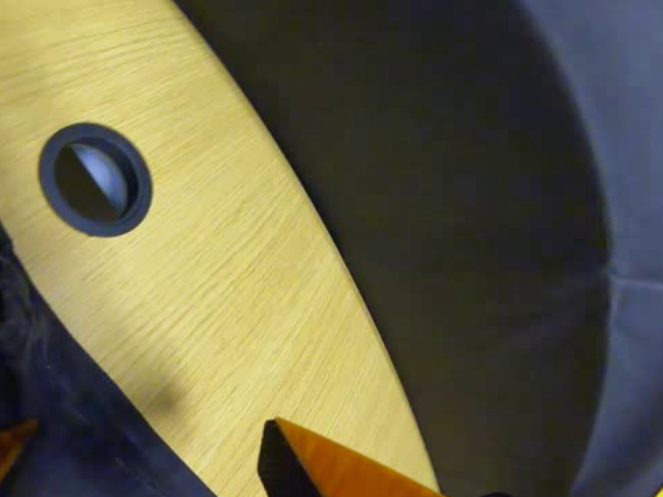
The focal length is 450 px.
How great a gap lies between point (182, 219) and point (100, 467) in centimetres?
14.7

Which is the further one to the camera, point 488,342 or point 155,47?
point 488,342

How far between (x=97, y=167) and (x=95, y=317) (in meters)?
0.084

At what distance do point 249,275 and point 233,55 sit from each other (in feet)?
0.551

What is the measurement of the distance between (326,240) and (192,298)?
0.140m

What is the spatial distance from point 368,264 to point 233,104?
16.4 cm

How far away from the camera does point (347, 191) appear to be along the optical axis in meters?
0.305

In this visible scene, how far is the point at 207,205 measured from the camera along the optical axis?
0.239 m

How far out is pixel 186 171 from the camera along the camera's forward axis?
233 mm

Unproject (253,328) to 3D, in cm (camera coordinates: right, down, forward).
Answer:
(-4.4, 5.2, 24.6)

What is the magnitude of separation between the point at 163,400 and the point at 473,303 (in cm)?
23.4

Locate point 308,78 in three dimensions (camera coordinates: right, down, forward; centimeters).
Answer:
(-0.8, -12.3, 26.4)

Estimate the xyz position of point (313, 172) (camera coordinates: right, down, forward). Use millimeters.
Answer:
(-11, -60, 305)

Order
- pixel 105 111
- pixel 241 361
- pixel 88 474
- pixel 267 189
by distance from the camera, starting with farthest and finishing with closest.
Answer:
1. pixel 267 189
2. pixel 241 361
3. pixel 105 111
4. pixel 88 474

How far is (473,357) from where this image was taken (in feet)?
1.141

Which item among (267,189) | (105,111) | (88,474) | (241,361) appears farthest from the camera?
(267,189)

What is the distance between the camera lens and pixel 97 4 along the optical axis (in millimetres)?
208

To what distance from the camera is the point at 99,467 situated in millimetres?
137

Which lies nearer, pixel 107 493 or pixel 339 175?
pixel 107 493

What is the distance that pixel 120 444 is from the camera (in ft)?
0.494

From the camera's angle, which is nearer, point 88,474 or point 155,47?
point 88,474

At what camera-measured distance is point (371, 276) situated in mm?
339

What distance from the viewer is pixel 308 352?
286 mm
